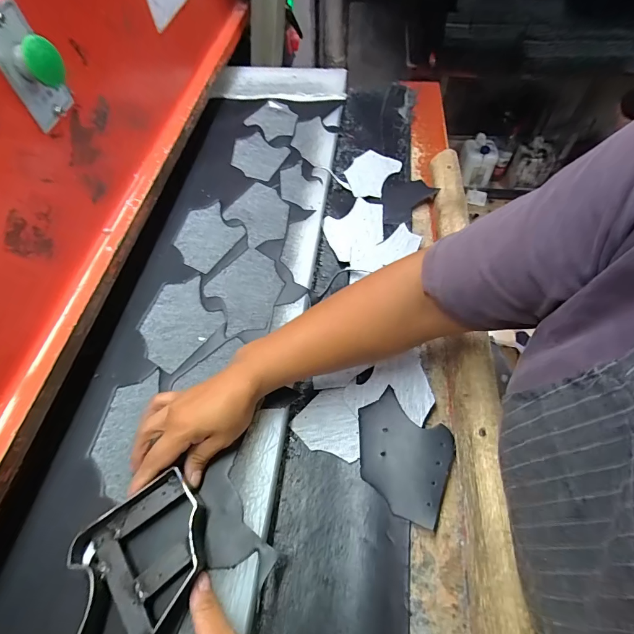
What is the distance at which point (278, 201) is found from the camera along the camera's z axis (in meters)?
0.584

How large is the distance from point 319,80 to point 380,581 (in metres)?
0.874

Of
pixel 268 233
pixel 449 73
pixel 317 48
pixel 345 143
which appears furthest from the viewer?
pixel 317 48

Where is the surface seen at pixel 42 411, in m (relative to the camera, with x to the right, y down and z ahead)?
(-0.270, 0.093, 0.349)

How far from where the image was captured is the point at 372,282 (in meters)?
0.361

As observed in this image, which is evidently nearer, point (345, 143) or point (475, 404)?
point (475, 404)

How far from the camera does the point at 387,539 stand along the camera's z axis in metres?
0.351

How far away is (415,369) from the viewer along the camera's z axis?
16.85 inches

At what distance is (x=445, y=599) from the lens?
32.4 cm

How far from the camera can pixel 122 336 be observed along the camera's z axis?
45.5 centimetres

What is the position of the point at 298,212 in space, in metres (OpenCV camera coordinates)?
(-0.030, -0.169, 0.571)

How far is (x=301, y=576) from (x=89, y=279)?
1.300 feet

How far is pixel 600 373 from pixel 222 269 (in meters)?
0.442

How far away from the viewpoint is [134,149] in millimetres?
488

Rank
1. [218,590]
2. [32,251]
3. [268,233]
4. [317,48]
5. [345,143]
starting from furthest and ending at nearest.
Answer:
[317,48] > [345,143] > [268,233] > [32,251] > [218,590]

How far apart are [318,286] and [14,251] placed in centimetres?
35.3

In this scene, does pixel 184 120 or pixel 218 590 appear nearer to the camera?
pixel 218 590

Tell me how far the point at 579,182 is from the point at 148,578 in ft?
1.469

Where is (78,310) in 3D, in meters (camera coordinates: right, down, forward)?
(-0.266, -0.007, 0.397)

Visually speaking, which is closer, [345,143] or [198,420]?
[198,420]

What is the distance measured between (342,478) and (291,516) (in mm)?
66

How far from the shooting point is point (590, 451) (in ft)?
0.639

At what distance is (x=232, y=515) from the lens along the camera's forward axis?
13.74 inches
